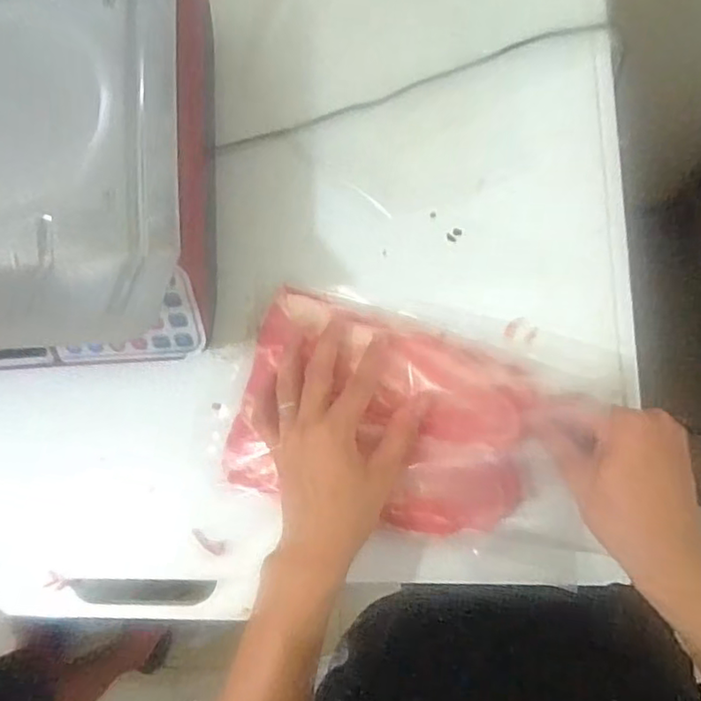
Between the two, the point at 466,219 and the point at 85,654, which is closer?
the point at 466,219

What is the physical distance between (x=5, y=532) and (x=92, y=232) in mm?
304

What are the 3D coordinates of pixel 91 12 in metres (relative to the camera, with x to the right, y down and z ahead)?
(-0.197, -0.256, 0.467)

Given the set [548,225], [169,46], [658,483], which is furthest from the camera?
[548,225]

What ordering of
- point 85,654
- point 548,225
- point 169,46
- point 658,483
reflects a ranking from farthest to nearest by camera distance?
point 85,654 > point 548,225 > point 169,46 > point 658,483

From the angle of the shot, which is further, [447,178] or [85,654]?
[85,654]

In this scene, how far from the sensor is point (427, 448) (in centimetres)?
47.0

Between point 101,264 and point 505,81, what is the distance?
36.5cm

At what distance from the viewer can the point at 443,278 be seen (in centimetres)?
51.9

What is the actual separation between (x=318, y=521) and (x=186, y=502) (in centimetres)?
16.3

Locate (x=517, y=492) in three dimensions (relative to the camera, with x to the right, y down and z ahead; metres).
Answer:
(0.128, 0.109, 0.474)

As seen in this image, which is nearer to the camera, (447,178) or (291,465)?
(291,465)

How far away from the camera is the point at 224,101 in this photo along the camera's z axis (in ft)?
1.76

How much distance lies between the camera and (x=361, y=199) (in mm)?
537

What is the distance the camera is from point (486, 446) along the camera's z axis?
473 millimetres

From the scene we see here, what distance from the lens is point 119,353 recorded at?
0.50 meters

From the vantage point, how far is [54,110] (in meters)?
0.46

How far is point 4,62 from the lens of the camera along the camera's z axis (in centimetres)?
47.4

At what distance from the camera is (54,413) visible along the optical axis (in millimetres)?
555

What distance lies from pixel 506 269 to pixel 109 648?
1405 mm

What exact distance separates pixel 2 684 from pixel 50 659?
0.12m

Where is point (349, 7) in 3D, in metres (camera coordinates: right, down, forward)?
(-0.001, -0.303, 0.548)
